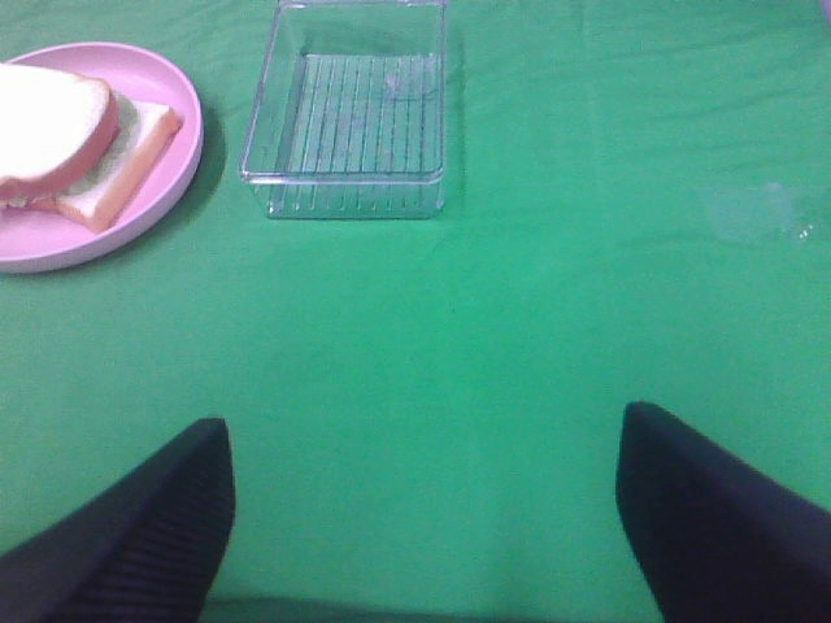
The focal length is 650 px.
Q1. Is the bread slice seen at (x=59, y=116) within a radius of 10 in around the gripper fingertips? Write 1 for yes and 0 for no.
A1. 0

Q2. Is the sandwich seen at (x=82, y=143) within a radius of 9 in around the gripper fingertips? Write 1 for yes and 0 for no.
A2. 0

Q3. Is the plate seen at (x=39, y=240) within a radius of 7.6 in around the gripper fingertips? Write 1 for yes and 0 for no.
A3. 0

